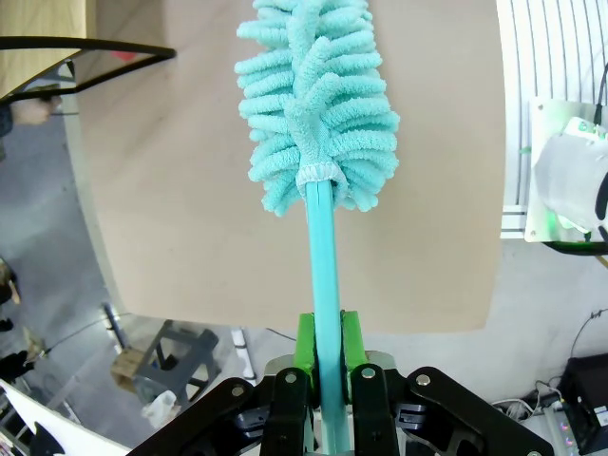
### Report the depth value at the teal fluffy duster at column 318, row 104. Tell me briefly.
That's 12.1 cm.

### What's the z-distance of the spot at pixel column 234, row 152 from the camera? Tell me briefly.
Roughly 41.7 cm.

### Compute the depth of the spot at pixel column 58, row 308 in camera coordinates. Tell me briefly.
Depth: 201.4 cm.

